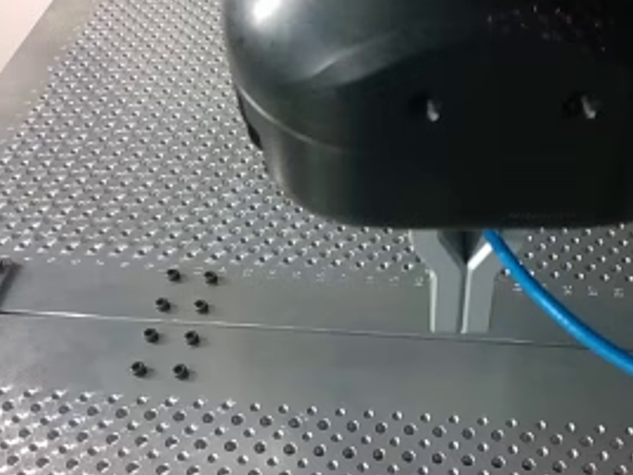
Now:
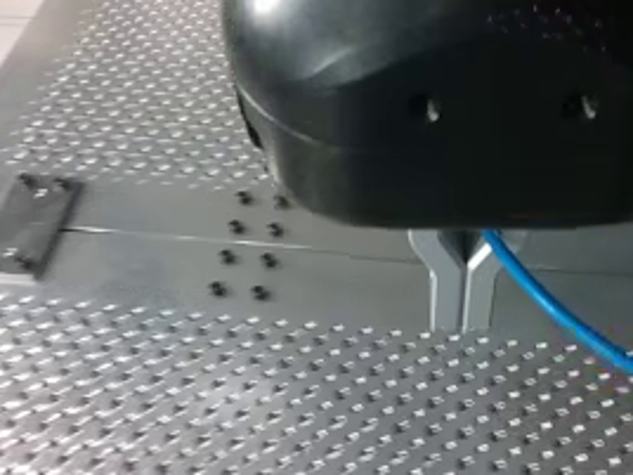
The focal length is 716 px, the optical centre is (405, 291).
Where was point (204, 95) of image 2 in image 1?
[144, 173]
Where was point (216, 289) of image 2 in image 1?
[139, 369]
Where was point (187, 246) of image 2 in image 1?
[114, 326]
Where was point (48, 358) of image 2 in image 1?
out of view
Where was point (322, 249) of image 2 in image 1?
[247, 325]
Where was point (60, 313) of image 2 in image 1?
out of view
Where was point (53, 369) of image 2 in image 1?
out of view
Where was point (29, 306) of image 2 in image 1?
out of view
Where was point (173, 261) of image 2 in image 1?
[99, 341]
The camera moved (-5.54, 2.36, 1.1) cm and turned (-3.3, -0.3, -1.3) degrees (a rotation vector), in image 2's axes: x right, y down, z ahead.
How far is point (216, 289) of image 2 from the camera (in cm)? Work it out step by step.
In image 1: (139, 369)
Lens distortion: small
Corrected for the turn = (139, 369) rotated by (3.3, 0.3, 1.3) degrees = (143, 321)
Shift in x = 143 − 216 = -73 px
Pixels from centre = 143 − 405 = -262 px
Depth = (focal length × move right − pixels from centre × move ahead) ÷ shift = (716 × (-5.54) − (-262) × 1.1) ÷ (-73) = (-3966.64 − (-288.2)) ÷ (-73) = -3678.44 ÷ (-73) = 50.4 cm
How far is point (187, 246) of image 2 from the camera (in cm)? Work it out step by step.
In image 1: (114, 326)
Lens distortion: small
Corrected for the turn = (114, 326) rotated by (3.3, 0.3, 1.3) degrees = (118, 278)
Shift in x = 118 − 187 = -69 px
Pixels from centre = 118 − 405 = -287 px
Depth = (focal length × move right − pixels from centre × move ahead) ÷ shift = (716 × (-5.54) − (-287) × 1.1) ÷ (-69) = (-3966.64 − (-315.7)) ÷ (-69) = -3650.94 ÷ (-69) = 52.9 cm
